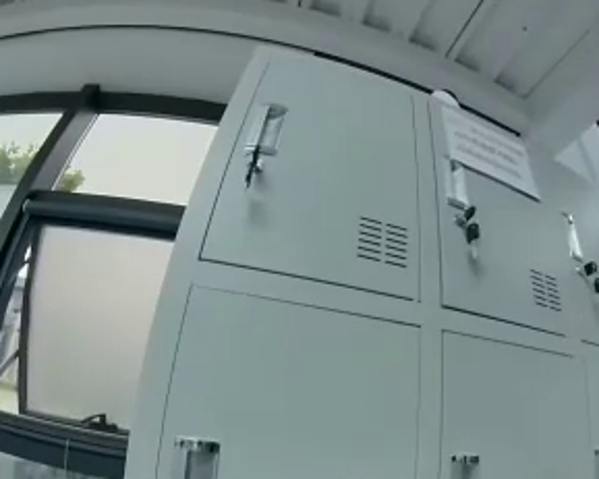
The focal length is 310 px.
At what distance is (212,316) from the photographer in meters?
0.313

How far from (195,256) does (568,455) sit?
0.574 metres

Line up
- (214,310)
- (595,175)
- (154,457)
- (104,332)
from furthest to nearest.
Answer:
(595,175) > (104,332) > (214,310) > (154,457)

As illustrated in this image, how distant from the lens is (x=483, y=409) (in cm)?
29.8

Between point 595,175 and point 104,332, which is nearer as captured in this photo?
point 104,332

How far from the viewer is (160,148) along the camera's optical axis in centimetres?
148.6

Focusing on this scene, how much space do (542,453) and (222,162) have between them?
580 mm

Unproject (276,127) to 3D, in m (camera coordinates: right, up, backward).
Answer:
(-0.034, 0.163, -0.468)

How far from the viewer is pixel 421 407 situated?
0.291 m

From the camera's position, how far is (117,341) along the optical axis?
1.069 m

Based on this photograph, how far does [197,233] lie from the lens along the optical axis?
1.182 feet

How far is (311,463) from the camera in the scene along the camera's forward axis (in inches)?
9.77

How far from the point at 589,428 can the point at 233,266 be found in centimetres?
57.8

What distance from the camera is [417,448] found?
26.6cm

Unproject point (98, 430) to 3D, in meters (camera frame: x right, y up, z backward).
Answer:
(-0.775, -0.644, -0.926)

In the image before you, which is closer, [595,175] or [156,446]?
[156,446]

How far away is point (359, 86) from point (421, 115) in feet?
0.401

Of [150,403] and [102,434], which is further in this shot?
[102,434]

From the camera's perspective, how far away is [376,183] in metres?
0.444

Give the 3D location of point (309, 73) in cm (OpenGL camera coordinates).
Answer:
(1.3, 29.4, -55.4)

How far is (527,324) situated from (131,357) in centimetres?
121.9

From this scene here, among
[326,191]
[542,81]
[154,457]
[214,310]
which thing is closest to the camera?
[154,457]

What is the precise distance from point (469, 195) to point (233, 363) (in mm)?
432
